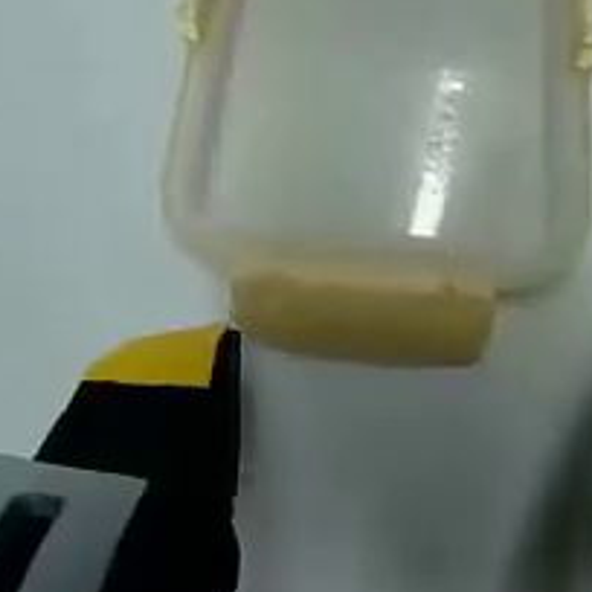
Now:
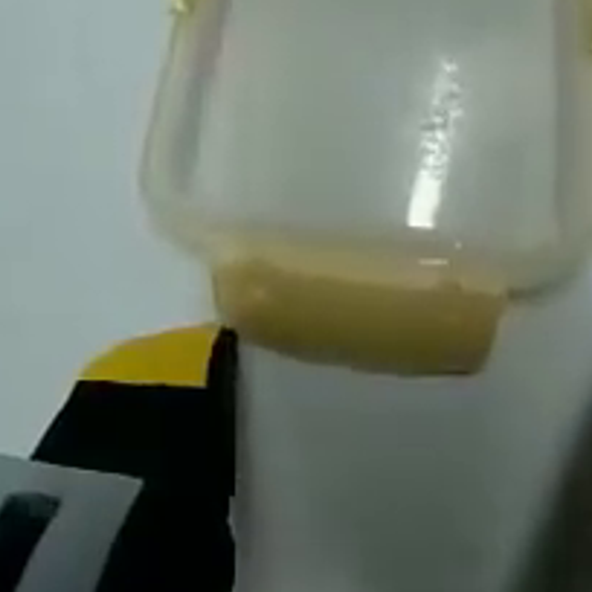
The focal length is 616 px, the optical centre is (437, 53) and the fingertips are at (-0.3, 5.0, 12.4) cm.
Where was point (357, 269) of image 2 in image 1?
[362, 277]
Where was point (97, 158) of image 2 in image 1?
[116, 177]
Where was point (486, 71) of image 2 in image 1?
[480, 87]
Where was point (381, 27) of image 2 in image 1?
[381, 46]
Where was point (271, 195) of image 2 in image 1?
[281, 211]
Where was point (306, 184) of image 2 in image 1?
[313, 199]
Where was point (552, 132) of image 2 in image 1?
[541, 145]
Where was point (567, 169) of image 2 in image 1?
[554, 181]
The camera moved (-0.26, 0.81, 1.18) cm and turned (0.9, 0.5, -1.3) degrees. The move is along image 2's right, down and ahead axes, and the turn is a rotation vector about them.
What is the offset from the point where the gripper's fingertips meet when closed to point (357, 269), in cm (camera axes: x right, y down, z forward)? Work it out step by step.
In image 1: (362, 277)
Lens distortion: too large to triangulate
Depth by eye ≈ 12.9 cm
Right of the camera ≈ -1.7 cm
Down from the camera ≈ 4.8 cm
Offset = (right, down, depth) - fingertips = (-1.7, 4.8, 12.9) - (-0.3, 5.0, 12.4) = (-1.4, -0.2, 0.5) cm
Is that point where the fingertips would close? yes
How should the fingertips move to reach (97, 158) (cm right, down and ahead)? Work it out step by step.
In image 1: (116, 177)
Lens distortion: too large to triangulate
Depth by eye ≈ 14.4 cm
Right of the camera ≈ -9.0 cm
Down from the camera ≈ 2.8 cm
Offset = (right, down, depth) - fingertips = (-9.0, 2.8, 14.4) - (-0.3, 5.0, 12.4) = (-8.7, -2.2, 2.0) cm
Is that point where the fingertips would close? no
